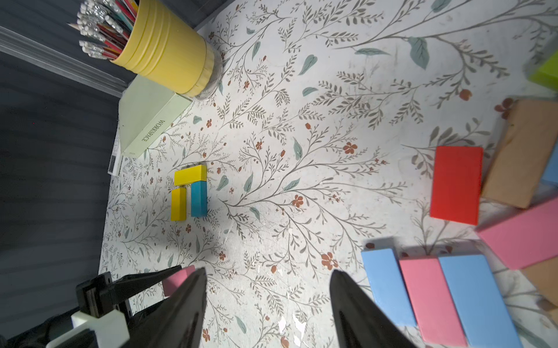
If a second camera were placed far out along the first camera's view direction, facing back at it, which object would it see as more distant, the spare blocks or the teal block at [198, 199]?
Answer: the spare blocks
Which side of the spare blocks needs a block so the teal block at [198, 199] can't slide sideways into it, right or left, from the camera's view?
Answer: left
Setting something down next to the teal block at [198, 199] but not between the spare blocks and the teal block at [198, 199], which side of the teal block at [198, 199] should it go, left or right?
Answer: left
